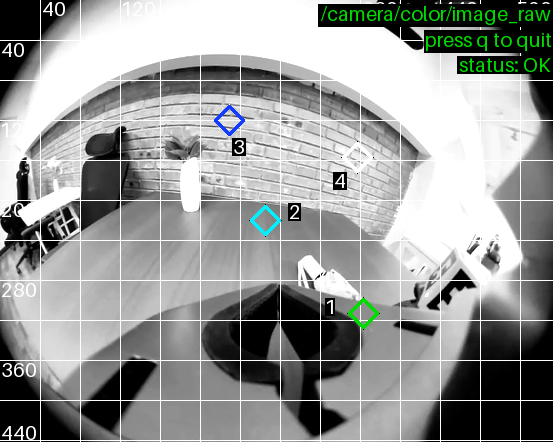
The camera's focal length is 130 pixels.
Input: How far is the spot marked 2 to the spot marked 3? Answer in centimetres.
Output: Straight line: 52.0 centimeters.
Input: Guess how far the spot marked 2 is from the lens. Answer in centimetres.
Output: The depth is 52.0 centimeters.
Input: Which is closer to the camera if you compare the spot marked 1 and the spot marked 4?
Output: The spot marked 1 is nearer.
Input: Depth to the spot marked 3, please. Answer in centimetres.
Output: I'd estimate 52.2 centimeters.
